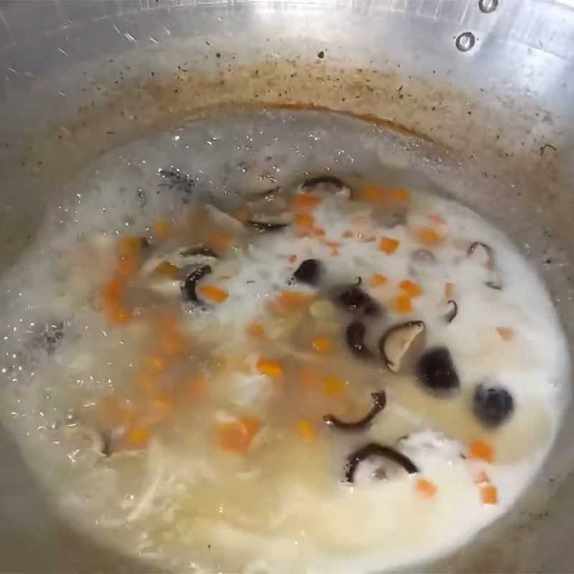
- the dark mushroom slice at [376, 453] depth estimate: 636 millimeters
